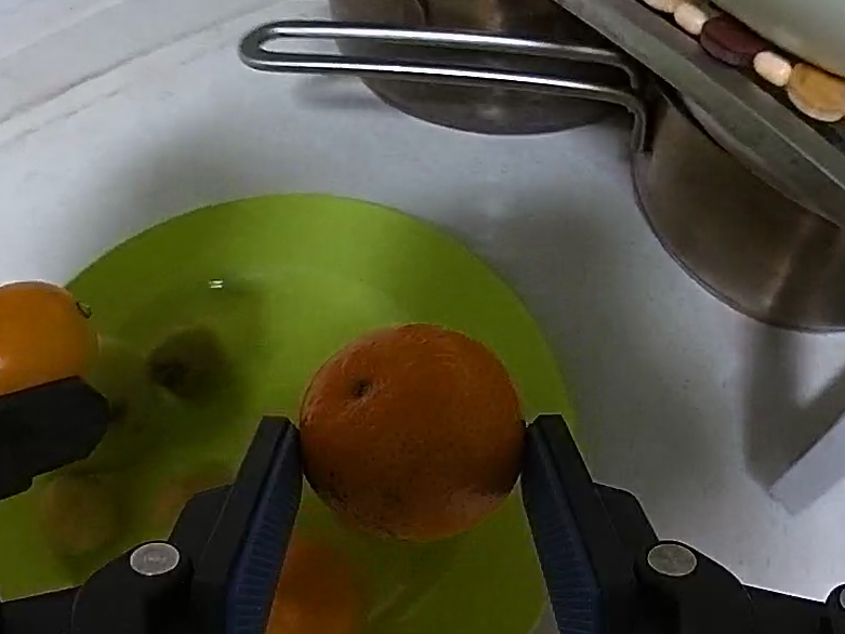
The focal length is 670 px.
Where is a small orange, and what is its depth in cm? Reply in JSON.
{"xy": [410, 424], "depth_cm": 10.7}
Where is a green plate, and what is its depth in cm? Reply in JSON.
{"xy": [290, 277], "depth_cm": 26.6}
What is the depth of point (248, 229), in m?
0.273
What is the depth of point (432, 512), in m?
0.107
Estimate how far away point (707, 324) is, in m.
0.247
